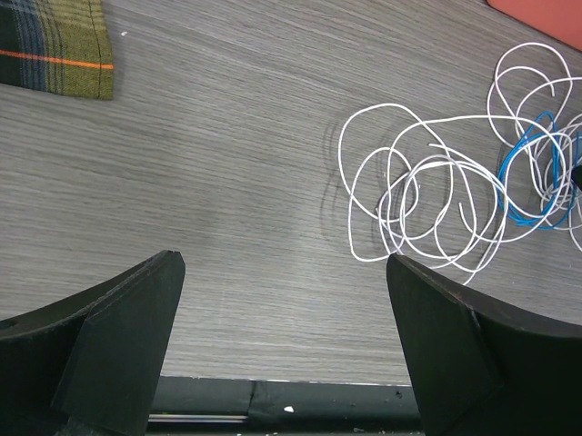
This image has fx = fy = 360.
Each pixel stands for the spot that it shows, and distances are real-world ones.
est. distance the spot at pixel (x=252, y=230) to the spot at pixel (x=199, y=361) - 4.0in
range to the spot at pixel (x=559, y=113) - 13.0in
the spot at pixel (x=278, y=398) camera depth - 11.5in
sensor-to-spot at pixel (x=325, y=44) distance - 10.0in
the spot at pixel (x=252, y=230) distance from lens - 10.0in
